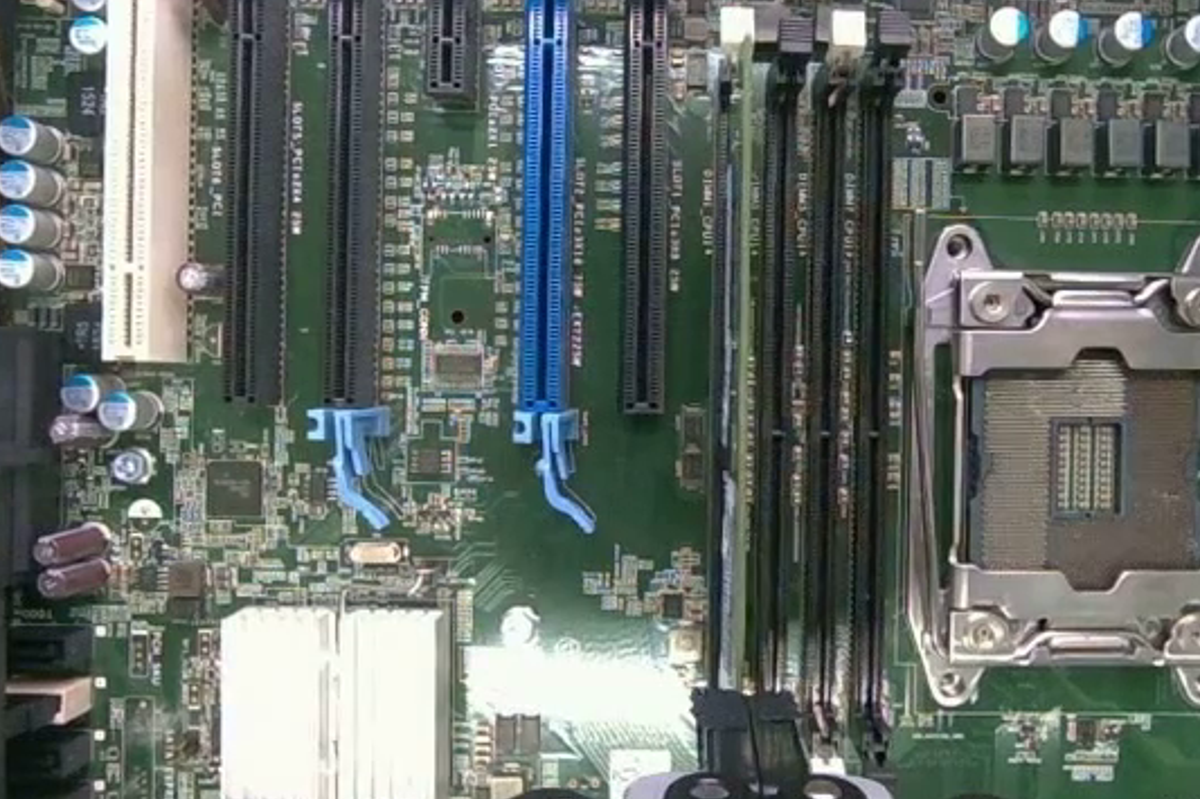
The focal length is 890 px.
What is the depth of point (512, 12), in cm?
19.0
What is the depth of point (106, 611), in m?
0.188
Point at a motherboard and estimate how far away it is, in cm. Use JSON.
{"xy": [581, 284], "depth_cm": 19.0}
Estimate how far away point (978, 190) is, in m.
0.191
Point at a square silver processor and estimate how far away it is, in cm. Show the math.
Position in the image: (1093, 426)
Endpoints: (1098, 273), (1098, 662)
Size in the image = 662 - 273 = 389 px
True size: about 8.3 cm
Depth = focal length * true size / size in the image = 890 * 8.3 / 389 = 19.0 cm
